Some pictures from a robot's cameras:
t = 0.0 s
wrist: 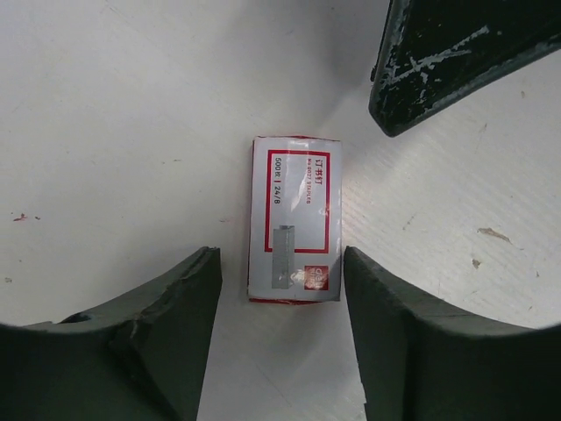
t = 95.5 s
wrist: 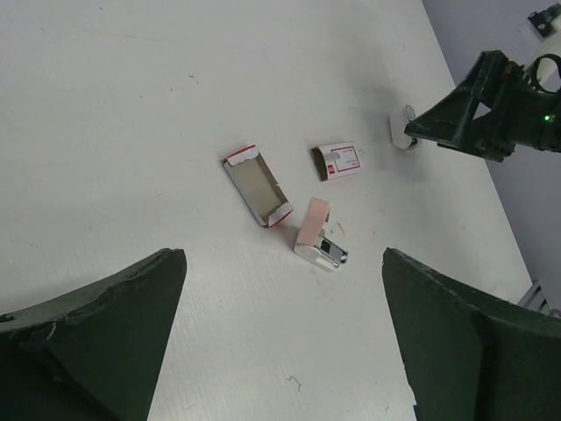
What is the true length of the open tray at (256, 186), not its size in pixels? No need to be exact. 8 cm
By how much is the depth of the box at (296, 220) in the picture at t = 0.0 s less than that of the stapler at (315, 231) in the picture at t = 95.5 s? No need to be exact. 15 cm
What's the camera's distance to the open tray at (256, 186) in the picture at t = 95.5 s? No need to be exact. 33 cm
